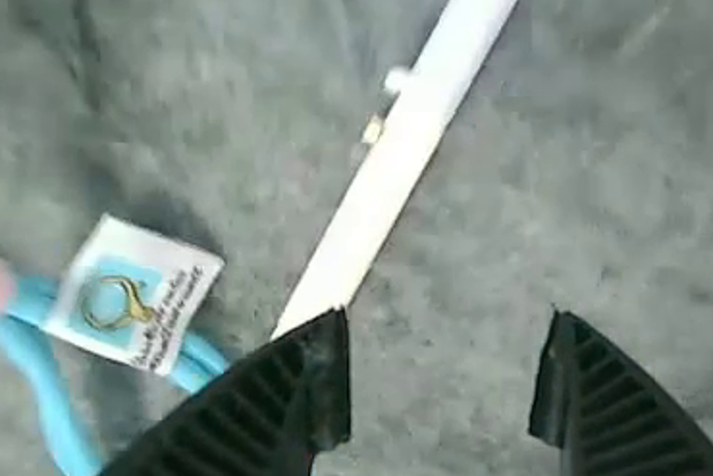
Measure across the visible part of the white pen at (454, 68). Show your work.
Physical span ~ 1.3 cm
Opposite edges: (421, 50), (475, 80)
Span in the image = sqrt((475 - 421)**2 + (80 - 50)**2) = 62 px
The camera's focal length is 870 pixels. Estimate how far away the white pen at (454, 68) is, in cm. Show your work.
Depth = focal length * physical span / span in the image = 870 * 1.3 / 62 = 18.2 cm
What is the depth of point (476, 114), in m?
0.19
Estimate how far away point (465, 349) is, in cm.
20.3
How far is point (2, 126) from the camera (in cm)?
18.8
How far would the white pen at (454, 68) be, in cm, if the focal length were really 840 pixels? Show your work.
Depth = focal length * physical span / span in the image = 840 * 1.3 / 62 = 17.6 cm
